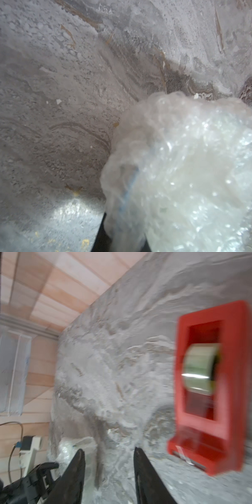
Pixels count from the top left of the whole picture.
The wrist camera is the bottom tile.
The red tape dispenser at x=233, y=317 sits thirteen centimetres from the camera.
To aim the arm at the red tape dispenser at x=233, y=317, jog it eleven centimetres right and eight centimetres up.
